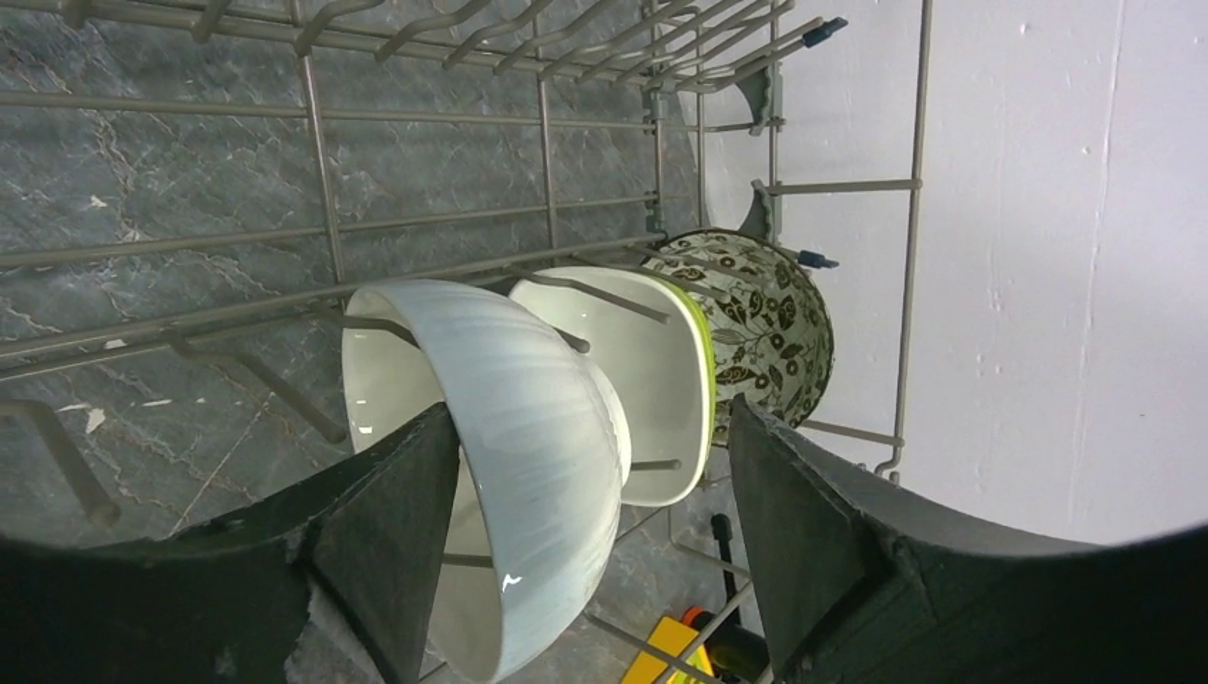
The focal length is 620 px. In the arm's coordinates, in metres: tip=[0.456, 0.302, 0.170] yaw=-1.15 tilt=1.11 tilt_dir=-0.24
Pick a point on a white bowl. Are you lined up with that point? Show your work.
White bowl: pixel (647, 352)
Where the gripper would land if it went straight down: (557, 406)
Gap right in the image ~ 0.084 m
Gap up in the image ~ 0.004 m
Image right, in the arm's axes = (cos(yaw), sin(yaw)) = (cos(-1.15), sin(-1.15)) = (0.408, -0.913)
Image up, in the arm's axes = (-sin(yaw), cos(yaw)) = (0.913, 0.408)
Move = gap right * image right + gap up * image up = 0.084 * (0.408, -0.913) + 0.004 * (0.913, 0.408) = (0.038, -0.075) m
Goal = tip + move = (0.456, 0.302) + (0.038, -0.075) = (0.494, 0.227) m
Length of the move = sqrt(0.038**2 + (-0.075)**2) = 0.084 m
Lined up (within 0.02 m)? 0.084 >= 0.02, so no
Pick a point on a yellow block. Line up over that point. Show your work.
Yellow block: pixel (673, 634)
Where the gripper would land if it went straight down: (557, 406)
Gap right in the image ~ 0.263 m
Gap up in the image ~ -0.235 m
Image right, in the arm's axes = (cos(yaw), sin(yaw)) = (cos(-1.15), sin(-1.15)) = (0.408, -0.913)
Image up, in the arm's axes = (-sin(yaw), cos(yaw)) = (0.913, 0.408)
Move = gap right * image right + gap up * image up = 0.263 * (0.408, -0.913) + (-0.235) * (0.913, 0.408) = (-0.107, -0.336) m
Goal = tip + move = (0.456, 0.302) + (-0.107, -0.336) = (0.349, -0.034) m
Length of the move = sqrt((-0.107)**2 + (-0.336)**2) = 0.353 m
Lined up before moving (within 0.02 m)? 0.353 >= 0.02, so no
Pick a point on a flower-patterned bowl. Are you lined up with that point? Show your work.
Flower-patterned bowl: pixel (769, 324)
Where the gripper would land if it went straight down: (557, 406)
Gap right in the image ~ 0.219 m
Gap up in the image ~ 0.008 m
Image right, in the arm's axes = (cos(yaw), sin(yaw)) = (cos(-1.15), sin(-1.15)) = (0.408, -0.913)
Image up, in the arm's axes = (-sin(yaw), cos(yaw)) = (0.913, 0.408)
Move = gap right * image right + gap up * image up = 0.219 * (0.408, -0.913) + 0.008 * (0.913, 0.408) = (0.097, -0.197) m
Goal = tip + move = (0.456, 0.302) + (0.097, -0.197) = (0.553, 0.105) m
Length of the move = sqrt(0.097**2 + (-0.197)**2) = 0.220 m
Lined up (within 0.02 m)? 0.220 >= 0.02, so no
